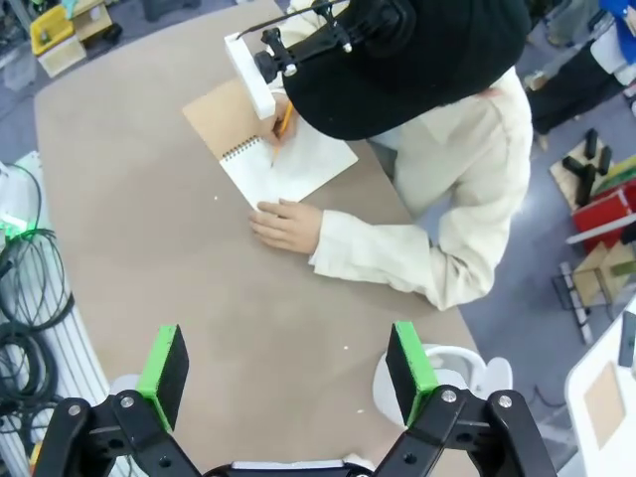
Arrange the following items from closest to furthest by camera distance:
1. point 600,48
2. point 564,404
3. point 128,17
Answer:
point 600,48 < point 564,404 < point 128,17

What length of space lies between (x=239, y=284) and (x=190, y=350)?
0.435ft

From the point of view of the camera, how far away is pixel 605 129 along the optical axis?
81.61 inches

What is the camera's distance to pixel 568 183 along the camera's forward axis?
1842 mm

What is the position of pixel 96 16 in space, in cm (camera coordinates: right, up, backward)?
(-125.4, 130.9, -146.2)

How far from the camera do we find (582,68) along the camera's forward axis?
45.75 inches

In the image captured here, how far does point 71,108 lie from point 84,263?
1.094 ft

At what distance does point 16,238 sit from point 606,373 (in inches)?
56.31

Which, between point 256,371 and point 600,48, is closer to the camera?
point 256,371

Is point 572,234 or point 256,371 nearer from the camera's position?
point 256,371

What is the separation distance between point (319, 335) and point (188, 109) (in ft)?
1.54

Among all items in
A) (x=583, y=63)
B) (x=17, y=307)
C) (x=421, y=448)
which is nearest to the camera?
(x=421, y=448)

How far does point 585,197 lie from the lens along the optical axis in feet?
5.86

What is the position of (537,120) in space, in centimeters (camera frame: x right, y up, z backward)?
(118.3, 68.7, -162.6)

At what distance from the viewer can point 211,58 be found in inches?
25.47

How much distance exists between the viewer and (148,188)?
0.57 meters

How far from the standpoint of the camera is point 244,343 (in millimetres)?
545

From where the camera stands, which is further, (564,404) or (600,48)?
(564,404)

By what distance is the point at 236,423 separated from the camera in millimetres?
514

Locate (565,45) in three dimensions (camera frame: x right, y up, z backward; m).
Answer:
(2.065, 1.690, -2.161)

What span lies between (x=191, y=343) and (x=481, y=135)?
0.54 meters

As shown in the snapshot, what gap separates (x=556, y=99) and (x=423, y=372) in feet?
6.26

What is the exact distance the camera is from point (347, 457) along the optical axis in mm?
520
